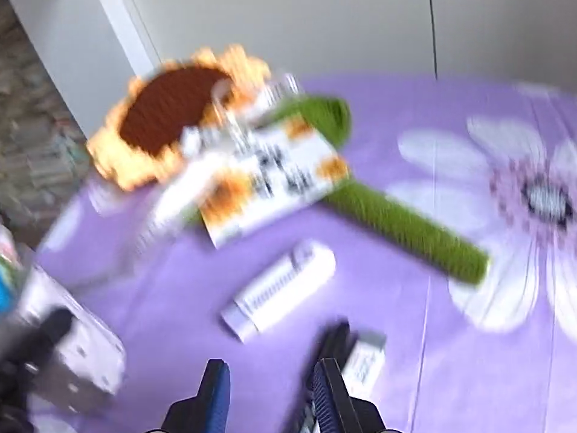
1. If you swept your eyes down from the top edge of the picture, which of the white correction tape or the eraser would you come to first?
The white correction tape
2. Scanning the photo from top to bottom, which of the eraser or the white correction tape would you reach first?
The white correction tape
